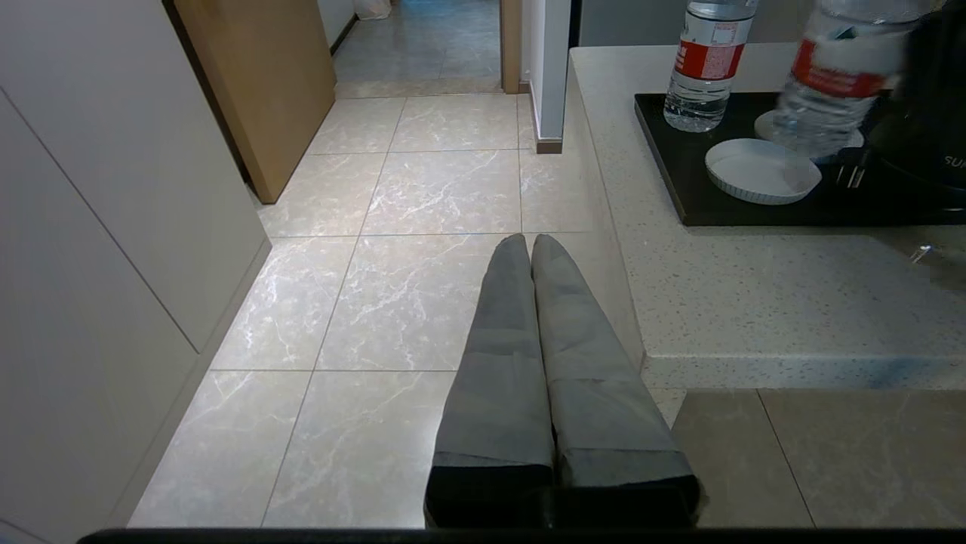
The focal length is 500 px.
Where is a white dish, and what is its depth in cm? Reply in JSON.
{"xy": [762, 170], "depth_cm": 48.6}
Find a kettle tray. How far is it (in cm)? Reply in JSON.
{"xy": [755, 216], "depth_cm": 43.9}
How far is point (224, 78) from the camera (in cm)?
169.1
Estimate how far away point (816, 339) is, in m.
0.349
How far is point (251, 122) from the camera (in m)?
1.879
